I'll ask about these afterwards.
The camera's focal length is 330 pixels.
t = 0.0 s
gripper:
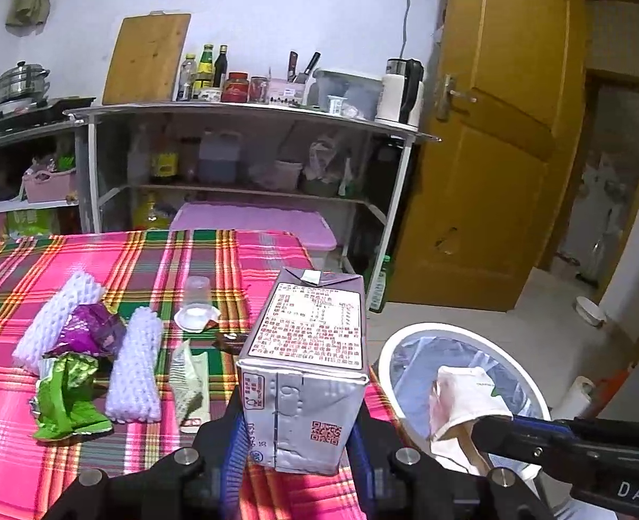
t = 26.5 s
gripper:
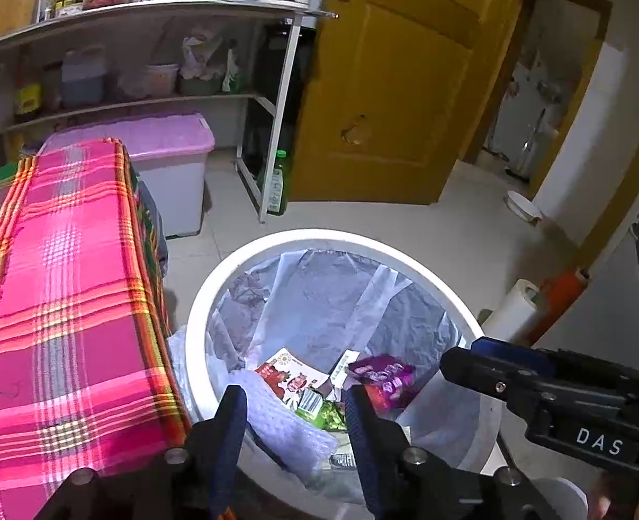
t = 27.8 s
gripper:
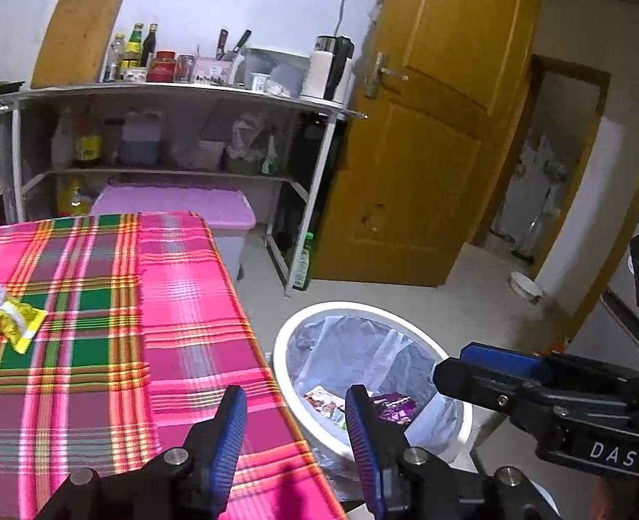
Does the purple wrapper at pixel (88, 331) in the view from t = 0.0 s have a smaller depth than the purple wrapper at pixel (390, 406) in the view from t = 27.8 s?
Yes

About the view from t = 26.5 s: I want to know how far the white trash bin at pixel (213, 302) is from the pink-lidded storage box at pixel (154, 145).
73.2 cm

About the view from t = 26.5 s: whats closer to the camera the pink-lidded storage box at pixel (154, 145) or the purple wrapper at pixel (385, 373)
The purple wrapper

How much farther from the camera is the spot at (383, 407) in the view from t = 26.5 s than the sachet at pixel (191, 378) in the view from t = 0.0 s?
5.1 cm

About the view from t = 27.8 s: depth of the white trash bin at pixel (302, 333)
38.4 cm

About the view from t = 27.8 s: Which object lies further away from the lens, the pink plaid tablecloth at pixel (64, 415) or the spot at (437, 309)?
The spot at (437, 309)

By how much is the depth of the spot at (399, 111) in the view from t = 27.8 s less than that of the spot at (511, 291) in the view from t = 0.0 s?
35.9 cm

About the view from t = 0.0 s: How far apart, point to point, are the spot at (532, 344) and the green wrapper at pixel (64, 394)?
171.7 cm

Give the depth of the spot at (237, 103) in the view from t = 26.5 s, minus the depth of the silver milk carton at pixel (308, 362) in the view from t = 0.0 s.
111.2 cm

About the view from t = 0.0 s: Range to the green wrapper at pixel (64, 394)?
15.4 cm

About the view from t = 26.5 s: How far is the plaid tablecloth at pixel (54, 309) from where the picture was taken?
14.2 cm

